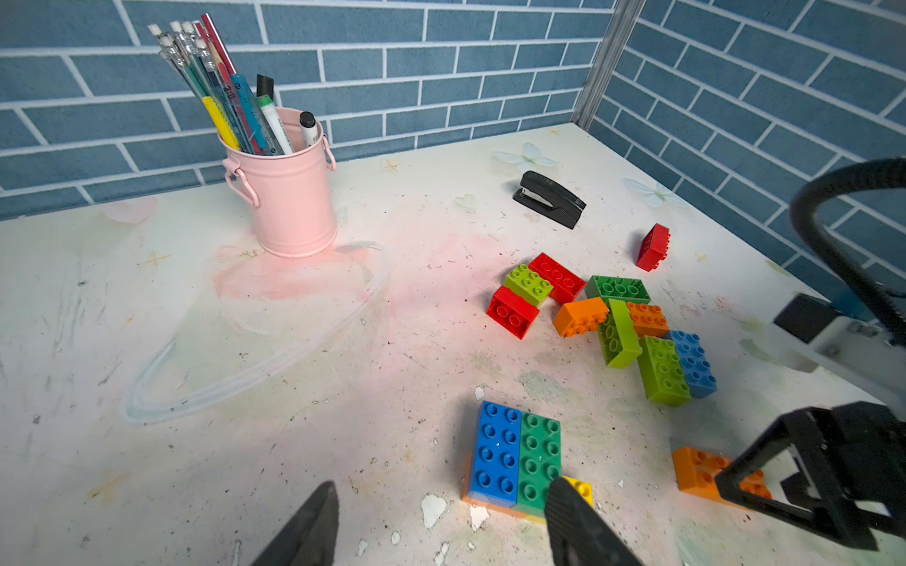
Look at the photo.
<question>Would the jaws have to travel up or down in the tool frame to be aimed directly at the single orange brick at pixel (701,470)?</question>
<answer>Shift down.</answer>
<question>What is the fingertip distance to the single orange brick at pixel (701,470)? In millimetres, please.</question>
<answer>Estimated at 286 mm.</answer>
